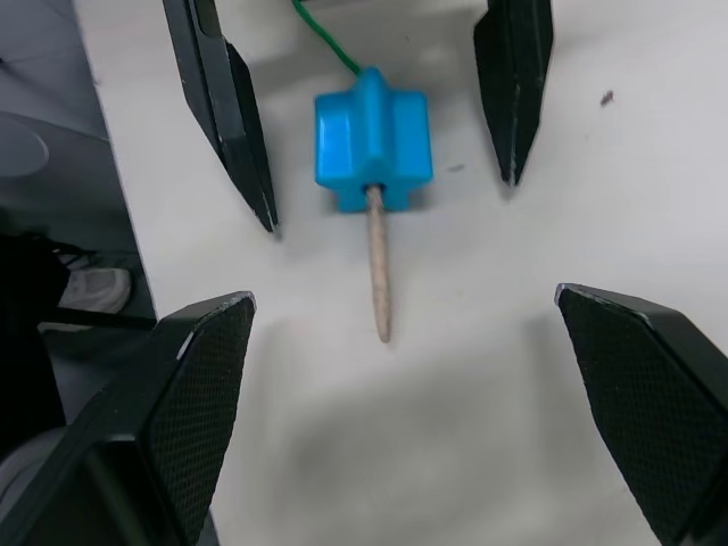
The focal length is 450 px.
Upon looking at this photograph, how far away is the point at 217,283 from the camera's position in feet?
0.425

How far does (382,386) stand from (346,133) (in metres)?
0.068

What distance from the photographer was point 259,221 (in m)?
0.127

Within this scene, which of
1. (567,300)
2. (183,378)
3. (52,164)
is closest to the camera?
(183,378)

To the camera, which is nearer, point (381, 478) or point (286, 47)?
point (381, 478)

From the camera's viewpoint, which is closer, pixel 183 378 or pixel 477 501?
pixel 183 378

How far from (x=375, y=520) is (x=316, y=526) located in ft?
0.047

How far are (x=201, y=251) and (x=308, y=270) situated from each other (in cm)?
3.3

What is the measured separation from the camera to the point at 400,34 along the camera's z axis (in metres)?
0.158

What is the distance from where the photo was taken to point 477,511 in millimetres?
108

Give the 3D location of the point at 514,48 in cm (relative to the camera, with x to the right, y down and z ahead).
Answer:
(3.8, -5.6, 11.3)

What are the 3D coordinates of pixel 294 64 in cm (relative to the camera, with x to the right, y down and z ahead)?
(-2.4, -7.1, 15.5)

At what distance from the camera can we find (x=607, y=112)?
0.147 metres

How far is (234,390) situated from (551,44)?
0.116 m

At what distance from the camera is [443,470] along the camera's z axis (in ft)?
0.365

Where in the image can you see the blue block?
(374, 139)

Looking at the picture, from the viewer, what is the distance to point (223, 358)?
3.25 inches

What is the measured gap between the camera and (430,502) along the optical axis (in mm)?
109
